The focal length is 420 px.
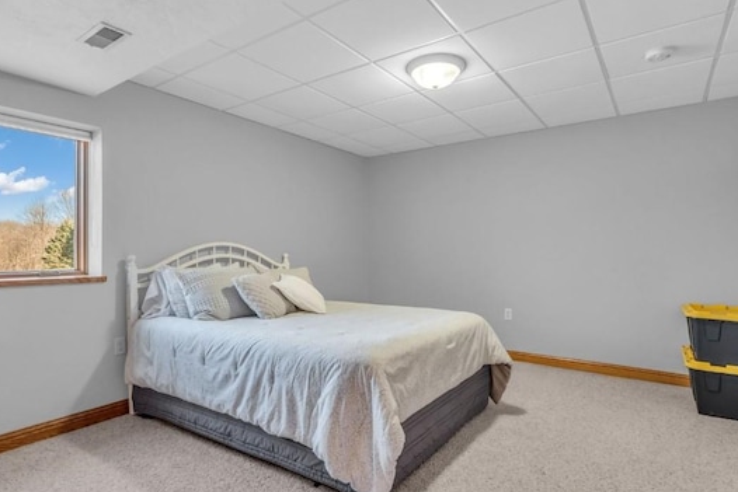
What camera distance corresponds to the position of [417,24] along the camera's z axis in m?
2.25

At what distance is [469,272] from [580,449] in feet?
8.00

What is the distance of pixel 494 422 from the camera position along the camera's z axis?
2.80m

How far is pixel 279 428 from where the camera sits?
207 cm

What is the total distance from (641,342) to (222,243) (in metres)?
3.78

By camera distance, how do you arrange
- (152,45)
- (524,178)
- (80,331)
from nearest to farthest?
(152,45)
(80,331)
(524,178)

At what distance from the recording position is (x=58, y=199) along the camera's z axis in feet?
9.46

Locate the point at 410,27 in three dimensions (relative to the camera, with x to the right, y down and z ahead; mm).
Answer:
(223, -1178, 2284)

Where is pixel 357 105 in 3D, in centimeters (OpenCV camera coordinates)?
(-10, -117, 353)

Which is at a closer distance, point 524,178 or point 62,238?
point 62,238

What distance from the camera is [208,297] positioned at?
2.91 meters

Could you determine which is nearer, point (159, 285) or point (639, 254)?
point (159, 285)

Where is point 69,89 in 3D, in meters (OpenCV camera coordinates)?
(-1.91, -1.00, 2.71)

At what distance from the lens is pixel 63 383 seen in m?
2.70

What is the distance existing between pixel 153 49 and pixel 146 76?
0.89 m

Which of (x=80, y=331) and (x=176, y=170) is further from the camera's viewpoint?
(x=176, y=170)

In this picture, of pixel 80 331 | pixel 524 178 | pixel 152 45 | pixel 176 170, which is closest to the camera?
pixel 152 45

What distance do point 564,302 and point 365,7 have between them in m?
3.28

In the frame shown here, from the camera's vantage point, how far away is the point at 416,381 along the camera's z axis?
2144 millimetres

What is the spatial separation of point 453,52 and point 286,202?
7.59 ft

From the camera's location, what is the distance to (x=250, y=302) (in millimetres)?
2983

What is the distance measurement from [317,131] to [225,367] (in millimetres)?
2658

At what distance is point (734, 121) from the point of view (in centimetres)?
336
